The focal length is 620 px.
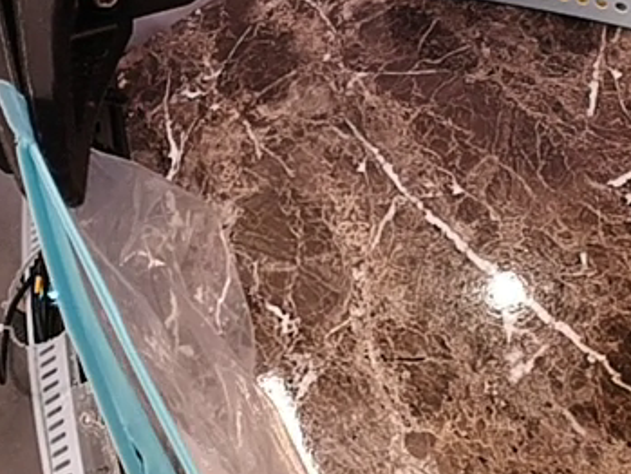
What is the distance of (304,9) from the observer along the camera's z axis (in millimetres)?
539

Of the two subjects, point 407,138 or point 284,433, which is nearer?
point 284,433

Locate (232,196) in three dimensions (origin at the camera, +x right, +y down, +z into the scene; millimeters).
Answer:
(-62, -30, 457)

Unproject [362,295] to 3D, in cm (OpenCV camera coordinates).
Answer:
(2.8, 3.6, 37.3)

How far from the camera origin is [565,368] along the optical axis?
0.303 m

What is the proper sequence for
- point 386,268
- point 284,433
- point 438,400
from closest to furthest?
point 438,400 < point 284,433 < point 386,268

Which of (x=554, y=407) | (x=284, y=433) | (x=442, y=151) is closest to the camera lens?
(x=554, y=407)

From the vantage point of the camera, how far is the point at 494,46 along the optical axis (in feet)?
1.411

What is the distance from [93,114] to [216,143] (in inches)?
14.12

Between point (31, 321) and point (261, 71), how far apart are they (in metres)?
0.288

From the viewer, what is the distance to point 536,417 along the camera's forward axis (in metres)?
0.297

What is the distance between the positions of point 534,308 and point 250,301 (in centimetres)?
18.0

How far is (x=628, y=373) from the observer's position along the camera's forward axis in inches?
11.30

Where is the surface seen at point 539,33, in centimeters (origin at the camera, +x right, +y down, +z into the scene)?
(16.5, -14.8, 41.8)

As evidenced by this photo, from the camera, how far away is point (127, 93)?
1.921ft

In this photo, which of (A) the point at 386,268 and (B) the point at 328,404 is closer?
(B) the point at 328,404

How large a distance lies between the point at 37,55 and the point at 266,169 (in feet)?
1.141

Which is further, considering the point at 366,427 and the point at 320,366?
the point at 320,366

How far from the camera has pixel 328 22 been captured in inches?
20.27

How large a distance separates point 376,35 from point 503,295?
9.87 inches

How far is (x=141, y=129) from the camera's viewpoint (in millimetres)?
544

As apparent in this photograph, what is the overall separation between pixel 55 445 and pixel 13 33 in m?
0.374

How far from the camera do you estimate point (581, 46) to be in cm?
39.8
